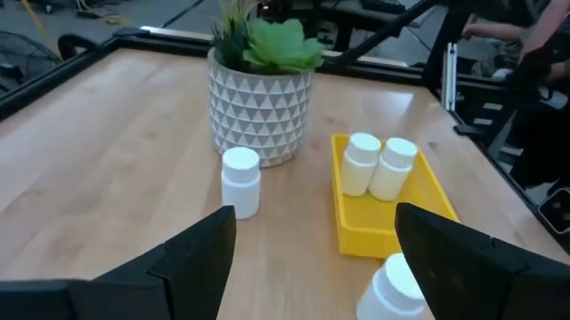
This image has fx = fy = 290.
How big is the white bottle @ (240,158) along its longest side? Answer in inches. Roughly 3.1 inches.
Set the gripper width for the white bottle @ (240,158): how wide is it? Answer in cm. About 3.7 centimetres, judging by the image.
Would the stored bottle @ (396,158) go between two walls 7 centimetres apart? Yes
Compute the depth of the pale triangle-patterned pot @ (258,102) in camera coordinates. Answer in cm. Roughly 32.1 centimetres from the viewpoint.
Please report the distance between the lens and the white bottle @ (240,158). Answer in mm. 283 millimetres or so.
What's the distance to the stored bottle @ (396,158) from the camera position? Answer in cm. About 32.0 centimetres from the camera.
